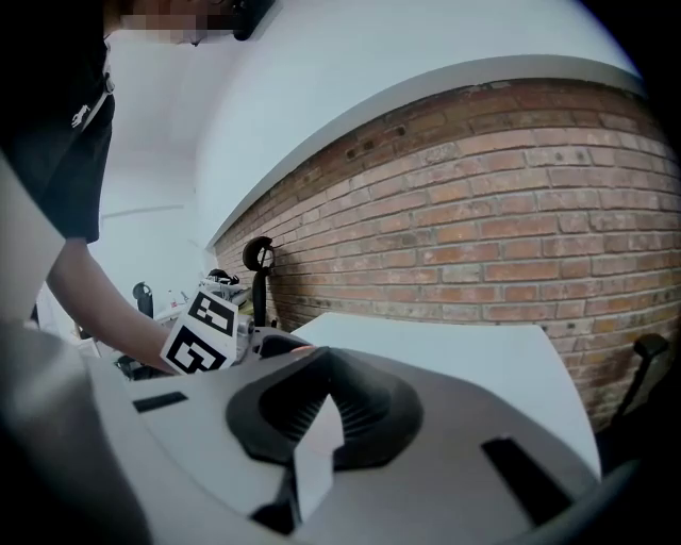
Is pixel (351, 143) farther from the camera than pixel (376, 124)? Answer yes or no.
Yes
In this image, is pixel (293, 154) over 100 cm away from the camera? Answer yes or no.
No
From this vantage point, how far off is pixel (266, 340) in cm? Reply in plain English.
The camera is separated from pixel (266, 340) by 21.6 cm.
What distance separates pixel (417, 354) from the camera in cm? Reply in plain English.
Pixel (417, 354) has a depth from the camera of 35.1 cm.
